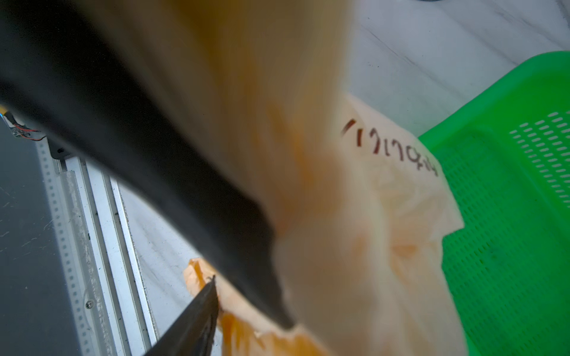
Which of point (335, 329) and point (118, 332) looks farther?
point (118, 332)

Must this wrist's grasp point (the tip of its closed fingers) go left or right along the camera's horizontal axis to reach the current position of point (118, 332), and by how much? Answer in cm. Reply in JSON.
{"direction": "left", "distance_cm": 21.3}

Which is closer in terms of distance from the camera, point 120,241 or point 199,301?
point 199,301

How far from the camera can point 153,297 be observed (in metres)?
0.271

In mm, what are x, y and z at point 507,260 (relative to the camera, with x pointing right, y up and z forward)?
(304, -101, 261)

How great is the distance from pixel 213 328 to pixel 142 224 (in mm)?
267

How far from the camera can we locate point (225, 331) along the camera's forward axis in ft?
0.254

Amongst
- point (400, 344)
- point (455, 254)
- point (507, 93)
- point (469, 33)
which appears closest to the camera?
point (400, 344)

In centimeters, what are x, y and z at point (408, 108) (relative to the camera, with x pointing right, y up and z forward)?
(19.2, 9.4, 28.9)

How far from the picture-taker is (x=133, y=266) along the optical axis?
0.278 m

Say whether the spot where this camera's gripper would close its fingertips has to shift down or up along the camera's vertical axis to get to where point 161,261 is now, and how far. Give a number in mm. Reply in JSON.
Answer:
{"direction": "down", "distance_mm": 58}

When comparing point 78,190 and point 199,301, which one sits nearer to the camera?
point 199,301

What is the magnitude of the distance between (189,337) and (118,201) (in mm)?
306

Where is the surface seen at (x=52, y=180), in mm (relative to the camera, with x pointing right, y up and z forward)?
(-331, -4, 293)

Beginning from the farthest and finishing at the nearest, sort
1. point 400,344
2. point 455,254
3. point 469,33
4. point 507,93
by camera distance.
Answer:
point 469,33 > point 455,254 > point 507,93 > point 400,344

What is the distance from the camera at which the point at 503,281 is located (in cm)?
25.9

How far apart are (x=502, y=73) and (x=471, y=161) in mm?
137

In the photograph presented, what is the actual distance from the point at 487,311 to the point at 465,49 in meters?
0.342

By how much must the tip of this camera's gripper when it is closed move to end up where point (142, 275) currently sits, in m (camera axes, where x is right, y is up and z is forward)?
(-0.187, -0.076, 0.181)

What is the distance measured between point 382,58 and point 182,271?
40.7 centimetres

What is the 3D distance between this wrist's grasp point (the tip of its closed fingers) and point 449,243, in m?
0.291

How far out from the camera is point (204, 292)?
0.266ft

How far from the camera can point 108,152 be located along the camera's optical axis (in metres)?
0.039

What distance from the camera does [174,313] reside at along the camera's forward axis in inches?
10.54

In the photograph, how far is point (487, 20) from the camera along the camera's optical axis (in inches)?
11.84

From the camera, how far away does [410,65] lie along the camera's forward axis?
29.5 centimetres

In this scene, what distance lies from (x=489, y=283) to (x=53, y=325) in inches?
22.97
